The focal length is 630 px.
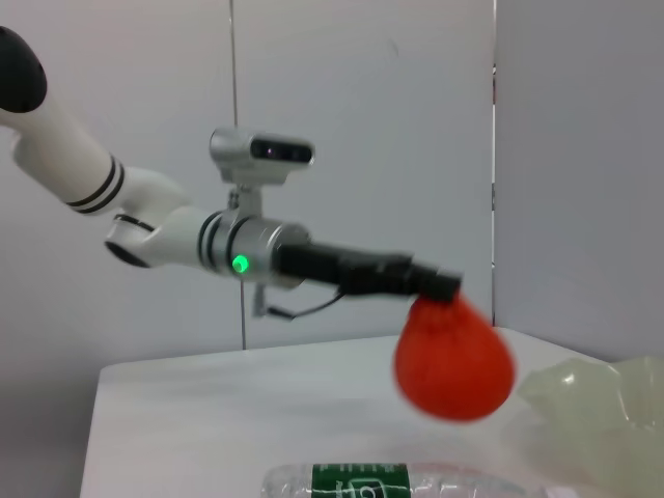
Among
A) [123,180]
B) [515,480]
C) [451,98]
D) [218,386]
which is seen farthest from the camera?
[451,98]

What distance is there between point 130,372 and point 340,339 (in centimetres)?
30.4

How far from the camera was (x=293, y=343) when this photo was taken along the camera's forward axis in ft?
2.989

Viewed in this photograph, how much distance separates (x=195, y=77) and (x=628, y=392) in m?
0.630

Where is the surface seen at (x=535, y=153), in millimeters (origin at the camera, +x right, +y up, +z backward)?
(279, 138, -896)

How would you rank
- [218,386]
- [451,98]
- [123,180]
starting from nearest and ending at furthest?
[123,180] → [218,386] → [451,98]

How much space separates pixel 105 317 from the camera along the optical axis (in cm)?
81.8

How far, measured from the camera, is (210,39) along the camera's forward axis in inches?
32.72

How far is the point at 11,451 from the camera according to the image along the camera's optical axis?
0.794m

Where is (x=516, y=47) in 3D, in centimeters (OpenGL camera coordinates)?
(25.6, 29.5, -91.8)

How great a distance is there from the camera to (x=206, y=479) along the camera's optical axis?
1.580 feet

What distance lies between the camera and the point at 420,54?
3.040ft

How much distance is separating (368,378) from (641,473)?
0.357m

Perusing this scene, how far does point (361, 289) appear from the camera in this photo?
1.630 ft

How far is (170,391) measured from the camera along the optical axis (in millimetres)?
700

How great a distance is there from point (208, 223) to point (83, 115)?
33.5cm

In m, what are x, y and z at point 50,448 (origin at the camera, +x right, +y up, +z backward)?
(-0.368, -0.253, -0.809)

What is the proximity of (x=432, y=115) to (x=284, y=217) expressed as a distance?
0.273m

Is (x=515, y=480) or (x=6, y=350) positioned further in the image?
(x=6, y=350)

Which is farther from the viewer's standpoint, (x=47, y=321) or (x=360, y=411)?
(x=47, y=321)

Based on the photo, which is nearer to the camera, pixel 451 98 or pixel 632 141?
pixel 632 141

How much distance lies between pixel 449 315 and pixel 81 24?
0.606 m

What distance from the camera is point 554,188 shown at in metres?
0.865
